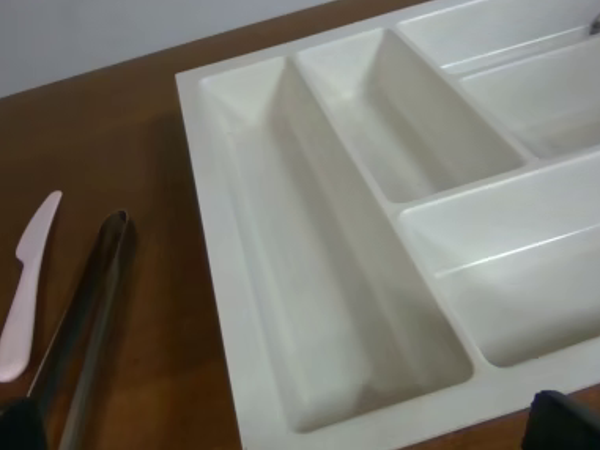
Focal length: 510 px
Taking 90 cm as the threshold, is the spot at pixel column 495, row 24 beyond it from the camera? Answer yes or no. No.
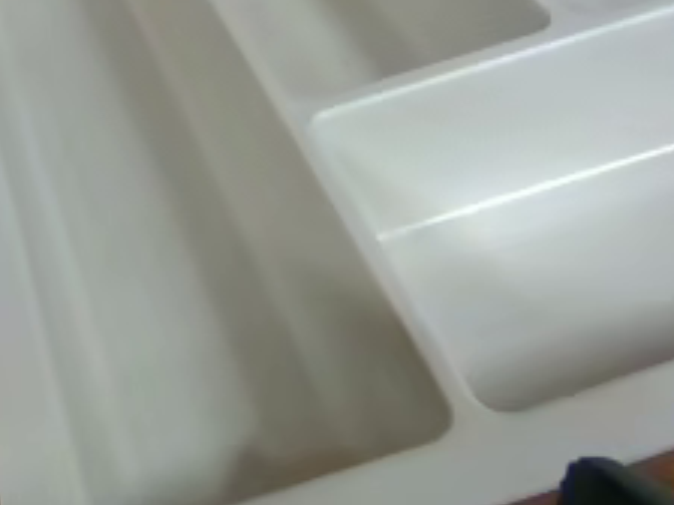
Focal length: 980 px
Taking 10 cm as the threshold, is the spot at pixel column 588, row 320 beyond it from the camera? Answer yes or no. Yes.
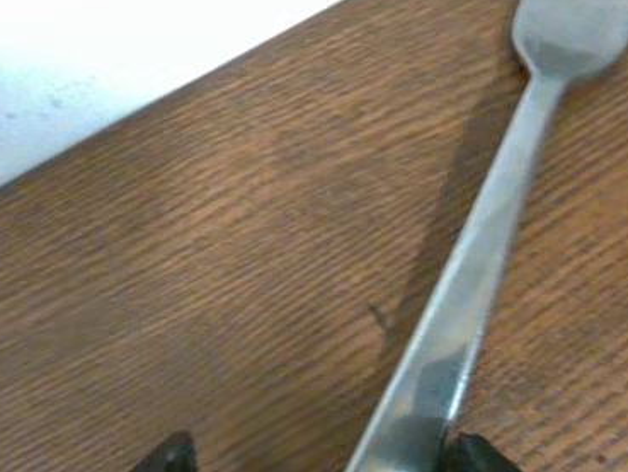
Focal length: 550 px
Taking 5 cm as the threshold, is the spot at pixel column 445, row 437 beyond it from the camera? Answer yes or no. Yes.
